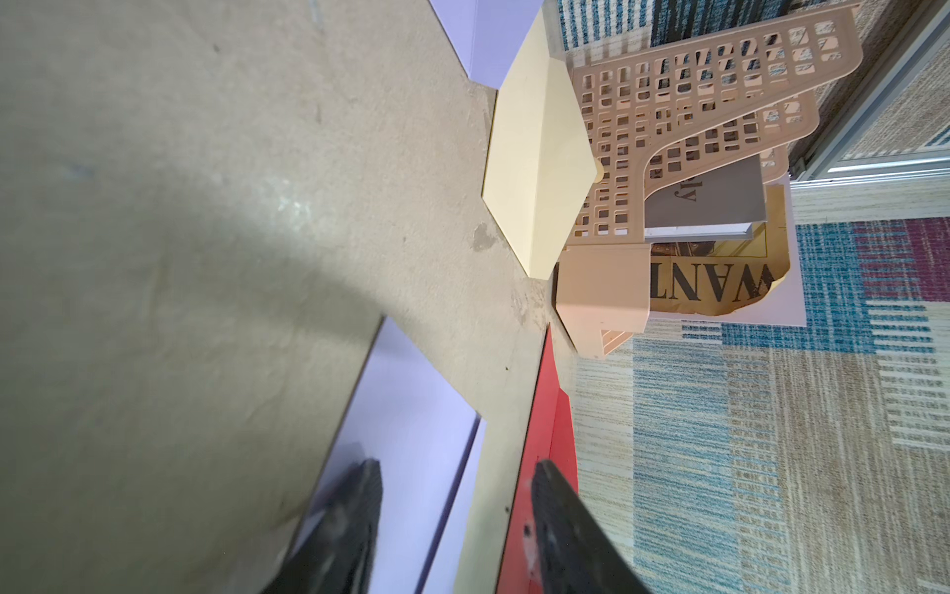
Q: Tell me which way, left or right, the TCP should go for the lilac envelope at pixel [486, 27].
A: The lilac envelope at pixel [486, 27]? right.
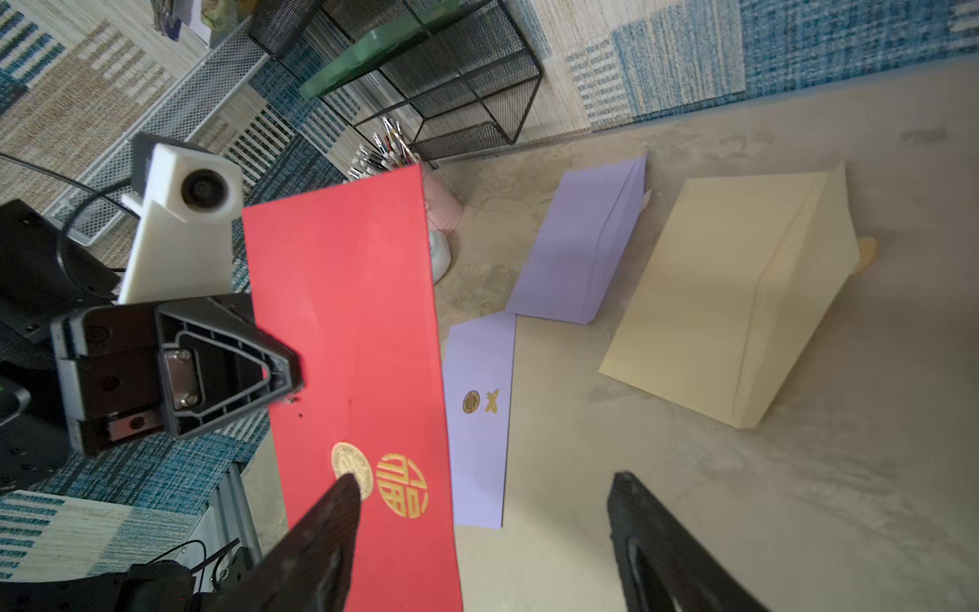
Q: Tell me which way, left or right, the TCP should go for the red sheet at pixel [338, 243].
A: The red sheet at pixel [338, 243]? left.
